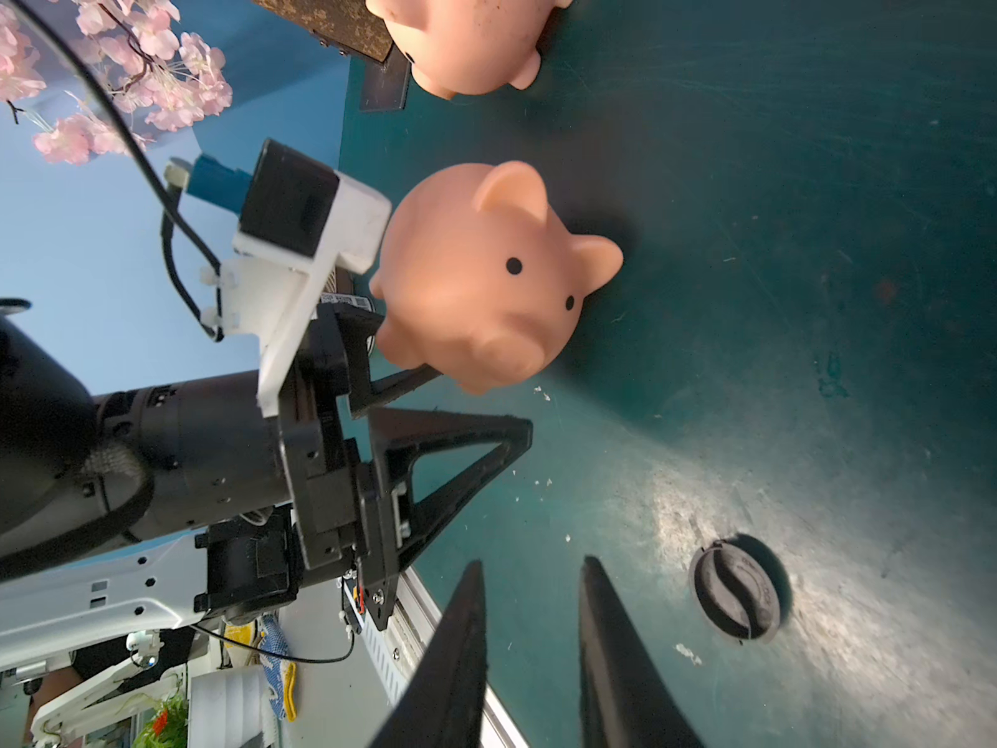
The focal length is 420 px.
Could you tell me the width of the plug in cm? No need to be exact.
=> About 4 centimetres.
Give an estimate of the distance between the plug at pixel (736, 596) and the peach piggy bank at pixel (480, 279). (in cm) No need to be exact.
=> They're about 16 centimetres apart.
